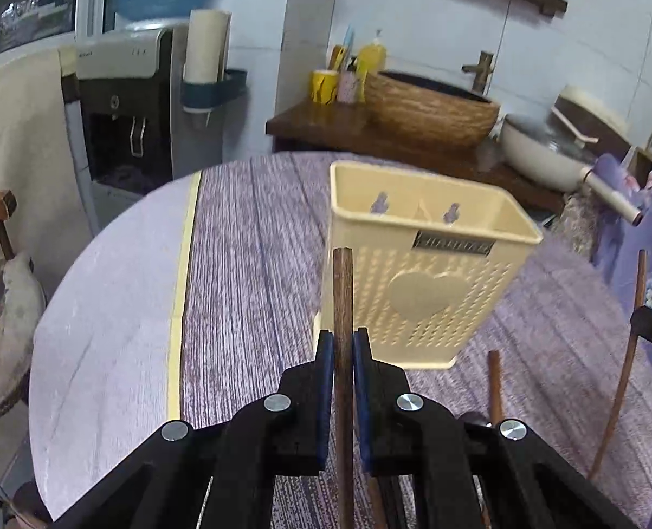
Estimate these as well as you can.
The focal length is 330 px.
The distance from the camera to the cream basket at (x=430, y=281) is 20.5 cm.
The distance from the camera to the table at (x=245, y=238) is 39.0 cm.
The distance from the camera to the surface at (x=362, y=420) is 7.6 cm.
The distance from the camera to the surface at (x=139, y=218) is 39.2 cm.
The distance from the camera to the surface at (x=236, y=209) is 43.2 cm.
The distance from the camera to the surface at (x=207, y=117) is 68.2 cm.
